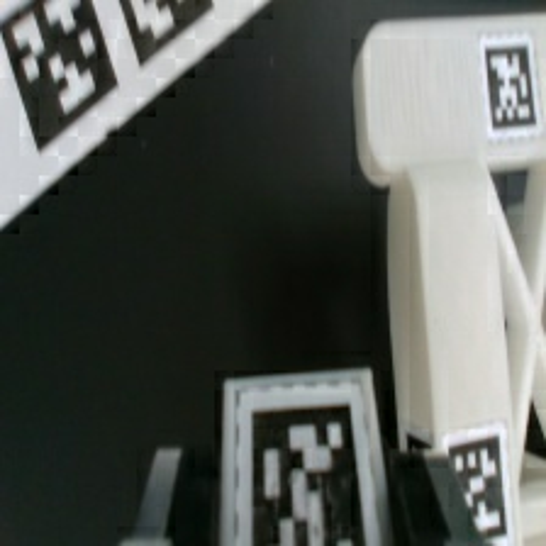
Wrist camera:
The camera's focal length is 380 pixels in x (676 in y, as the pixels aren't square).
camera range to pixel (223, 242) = 22.6 centimetres.
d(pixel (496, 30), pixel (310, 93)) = 10.2 centimetres.
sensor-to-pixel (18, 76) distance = 21.4 centimetres.
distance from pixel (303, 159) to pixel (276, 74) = 3.4 centimetres.
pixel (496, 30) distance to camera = 16.8 centimetres.
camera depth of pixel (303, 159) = 23.5 centimetres.
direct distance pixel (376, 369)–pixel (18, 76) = 22.6 centimetres.
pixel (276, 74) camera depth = 23.5 centimetres.
